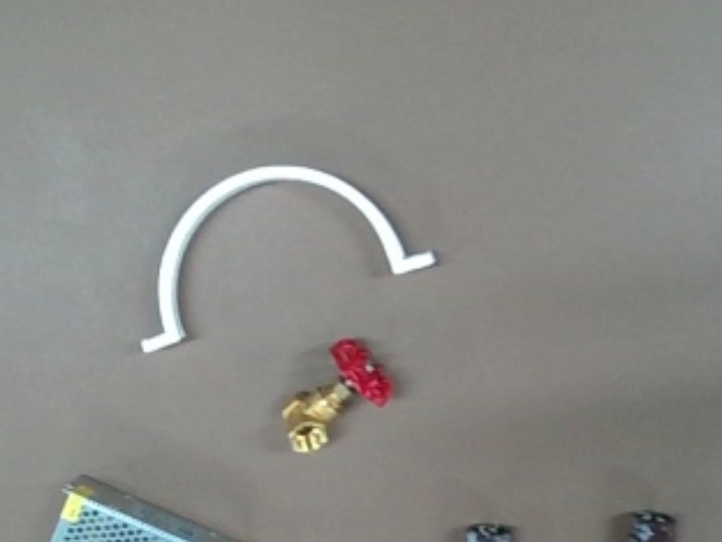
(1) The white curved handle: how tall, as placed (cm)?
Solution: 2.2 centimeters.
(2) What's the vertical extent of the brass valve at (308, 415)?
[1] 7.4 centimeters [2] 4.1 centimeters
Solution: [2] 4.1 centimeters
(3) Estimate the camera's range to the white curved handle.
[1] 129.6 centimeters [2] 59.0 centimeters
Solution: [2] 59.0 centimeters
